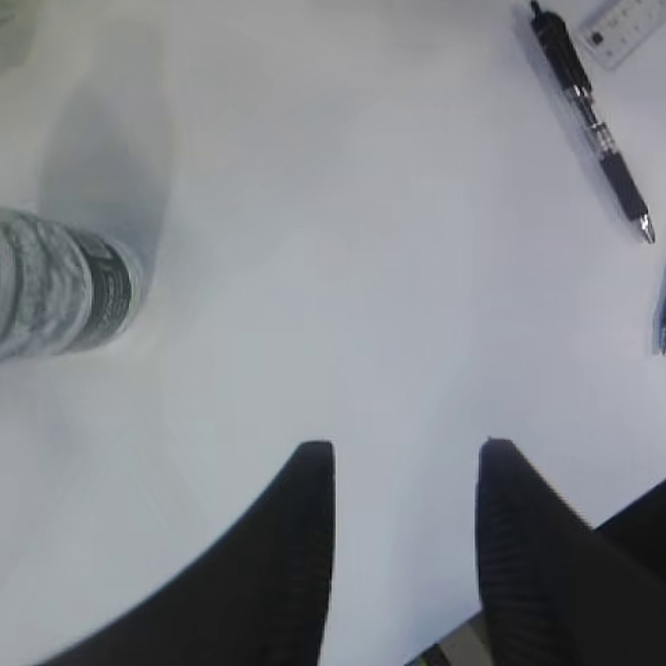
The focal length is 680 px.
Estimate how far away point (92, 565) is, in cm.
35.7
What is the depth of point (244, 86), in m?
0.360
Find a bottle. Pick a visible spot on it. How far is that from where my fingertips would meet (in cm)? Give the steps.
Where the fingertips would meet: pixel (406, 489), depth ≈ 12.0 cm
Bottle: pixel (39, 287), depth ≈ 23.9 cm
Ahead = object depth − fingertip depth = 23.9 − 12.0 = 11.9 cm
Right of the fingertips ≈ -12.5 cm
Down from the fingertips ≈ -3.9 cm
Total distance = √(ahead² + right² + down²) = √(11.9² + (-12.5)² + (-3.9)²) = 17.7 cm
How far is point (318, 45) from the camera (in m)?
0.363
